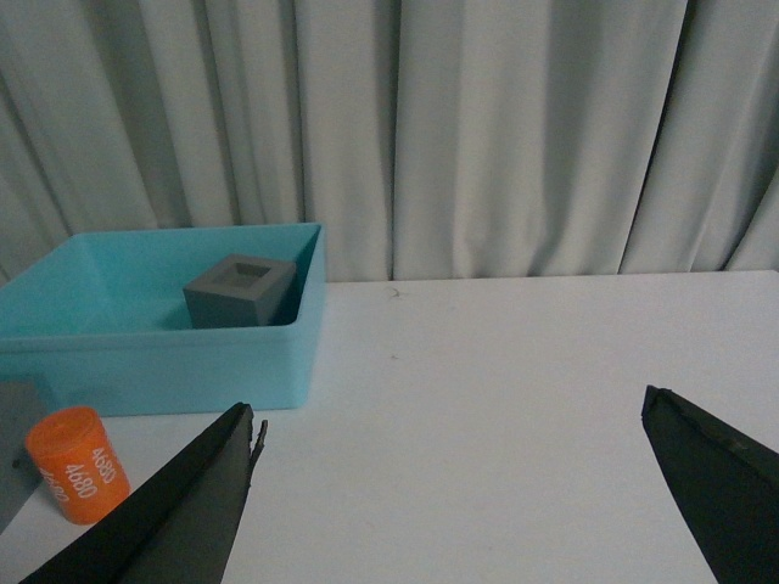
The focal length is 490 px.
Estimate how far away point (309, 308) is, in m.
0.480
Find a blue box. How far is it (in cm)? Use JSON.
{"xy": [95, 325], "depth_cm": 60.8}
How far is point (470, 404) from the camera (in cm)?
47.4
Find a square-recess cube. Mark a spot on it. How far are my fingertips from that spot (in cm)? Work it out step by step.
Where the fingertips would meet: pixel (428, 406), depth ~ 10.0 cm
Square-recess cube: pixel (247, 291), depth ~ 50.1 cm
Ahead = object depth - fingertip depth = 50.1 - 10.0 = 40.1 cm
Right of the fingertips ~ -15.5 cm
Down from the fingertips ~ -2.9 cm
Straight-line distance = sqrt(ahead**2 + right**2 + down**2) = sqrt(40.1**2 + (-15.5)**2 + (-2.9)**2) = 43.1 cm
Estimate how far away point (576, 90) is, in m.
0.558
